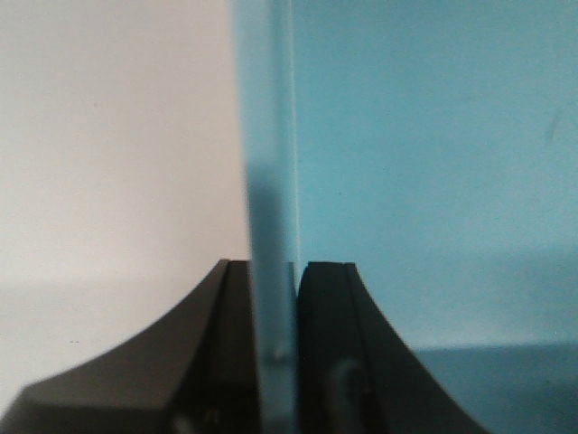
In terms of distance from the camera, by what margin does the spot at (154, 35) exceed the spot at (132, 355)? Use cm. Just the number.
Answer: 11.4
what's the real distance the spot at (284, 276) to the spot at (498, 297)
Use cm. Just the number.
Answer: 16.2
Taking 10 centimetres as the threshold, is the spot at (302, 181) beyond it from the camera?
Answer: yes
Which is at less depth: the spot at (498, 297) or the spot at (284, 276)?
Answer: spot at (284, 276)
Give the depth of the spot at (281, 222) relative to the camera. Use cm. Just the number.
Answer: 19.1
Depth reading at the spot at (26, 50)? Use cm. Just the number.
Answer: 18.4
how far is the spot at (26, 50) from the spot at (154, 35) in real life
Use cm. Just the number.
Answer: 5.2
